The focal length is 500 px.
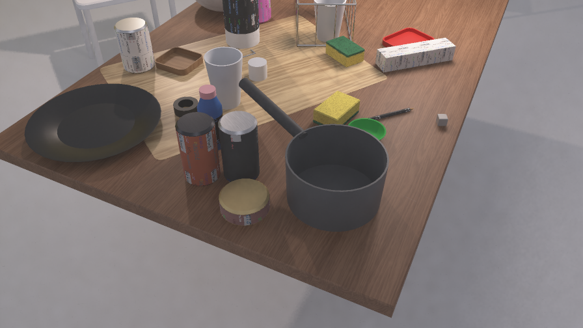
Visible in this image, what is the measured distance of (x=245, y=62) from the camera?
122.0cm

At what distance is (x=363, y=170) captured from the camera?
91.4cm

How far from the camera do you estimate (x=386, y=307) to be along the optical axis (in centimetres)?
72.2

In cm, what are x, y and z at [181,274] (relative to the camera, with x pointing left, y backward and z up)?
(36.3, -165.0, -36.5)

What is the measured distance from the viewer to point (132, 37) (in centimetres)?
111.4

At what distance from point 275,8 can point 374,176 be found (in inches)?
29.91

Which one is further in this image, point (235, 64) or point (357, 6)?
point (357, 6)

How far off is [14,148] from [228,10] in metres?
0.57

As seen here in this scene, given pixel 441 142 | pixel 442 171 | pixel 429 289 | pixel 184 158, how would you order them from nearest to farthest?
pixel 184 158 → pixel 442 171 → pixel 441 142 → pixel 429 289

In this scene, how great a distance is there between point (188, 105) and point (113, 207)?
95.8cm

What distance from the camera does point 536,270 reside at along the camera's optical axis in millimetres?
1671

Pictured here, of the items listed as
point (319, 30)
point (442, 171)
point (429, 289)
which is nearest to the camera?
point (442, 171)

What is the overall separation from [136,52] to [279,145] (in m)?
0.42

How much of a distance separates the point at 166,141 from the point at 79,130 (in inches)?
7.23

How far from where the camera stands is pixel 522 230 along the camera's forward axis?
180.1 cm

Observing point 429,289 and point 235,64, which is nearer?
point 235,64

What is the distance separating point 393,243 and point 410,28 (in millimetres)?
743

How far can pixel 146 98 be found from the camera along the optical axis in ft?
3.53

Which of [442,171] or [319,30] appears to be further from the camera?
[319,30]

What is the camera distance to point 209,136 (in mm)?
834

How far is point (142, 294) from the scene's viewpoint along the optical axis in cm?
159.2

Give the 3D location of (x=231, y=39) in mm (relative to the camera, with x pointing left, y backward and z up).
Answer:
(153, -1264, 316)

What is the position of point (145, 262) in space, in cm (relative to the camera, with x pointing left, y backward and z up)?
(49.4, -168.5, -33.3)
